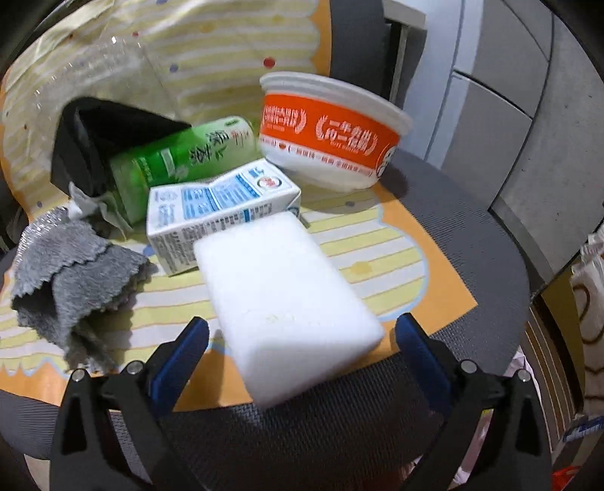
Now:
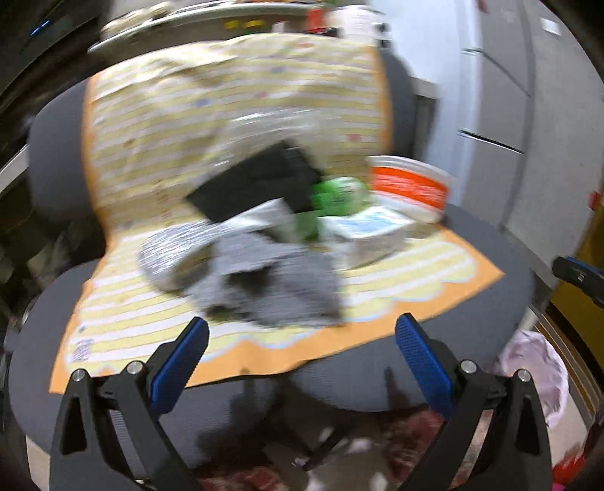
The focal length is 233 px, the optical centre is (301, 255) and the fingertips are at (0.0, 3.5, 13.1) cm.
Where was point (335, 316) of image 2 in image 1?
[101, 357]
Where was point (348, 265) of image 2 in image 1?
[164, 269]
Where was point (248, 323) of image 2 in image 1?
[52, 344]
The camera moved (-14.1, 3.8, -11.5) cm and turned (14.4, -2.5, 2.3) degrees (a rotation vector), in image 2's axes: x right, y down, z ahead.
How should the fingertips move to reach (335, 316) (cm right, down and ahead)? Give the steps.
In image 1: (101, 357)
Lens distortion: too large to triangulate
Depth by eye: about 19.7 cm
Right of the camera = (x - centre x) * depth / focal length = (335 - 301) * 19.7 / 233 = 2.9 cm
Down from the camera = (y - centre y) * depth / focal length = (316 - 255) * 19.7 / 233 = 5.2 cm
Offset = (right, down, depth) - fingertips = (2.9, 5.2, 19.7) - (0.0, 3.5, 13.1) = (2.9, 1.7, 6.6) cm
Between the fingers? no
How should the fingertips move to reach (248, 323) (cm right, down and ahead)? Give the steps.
In image 1: (52, 344)
Lens distortion: too large to triangulate
Depth by eye: about 19.5 cm
Right of the camera: about -4.6 cm
Down from the camera: about 6.0 cm
Offset = (right, down, depth) - fingertips = (-4.6, 6.0, 19.5) - (0.0, 3.5, 13.1) = (-4.6, 2.5, 6.4) cm
Between the fingers? no
